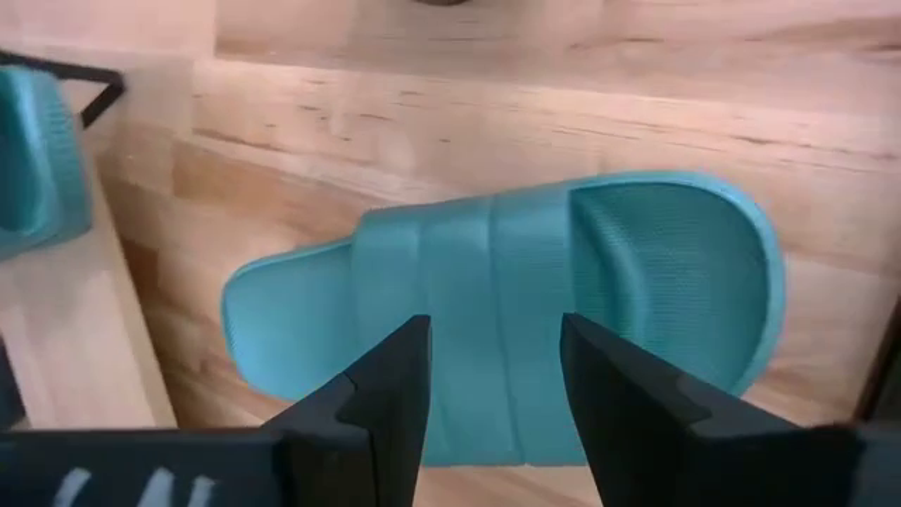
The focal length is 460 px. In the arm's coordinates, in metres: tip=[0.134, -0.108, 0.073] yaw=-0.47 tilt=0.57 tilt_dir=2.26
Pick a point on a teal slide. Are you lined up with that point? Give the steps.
Teal slide: at (637, 248)
Where the gripper would land: (555, 300)
Offset right in the picture ≈ 0.019 m
Offset up in the picture ≈ 0.014 m
Picture right, in the arm's axes = (cos(yaw), sin(yaw)) = (cos(-0.47), sin(-0.47)) = (0.892, -0.453)
Picture up, in the arm's axes = (-sin(yaw), cos(yaw)) = (0.453, 0.892)
Move = offset right × picture right + offset up × picture up = 0.019 × (0.892, -0.453) + 0.014 × (0.453, 0.892) = (0.023, 0.004) m
New position = tip + move = (0.134, -0.108) + (0.023, 0.004) = (0.157, -0.104) m
Distance to move = √(0.023² + 0.004²) = 0.023 m
Lined up (within 0.02 m)? 0.023 ≥ 0.02, so no
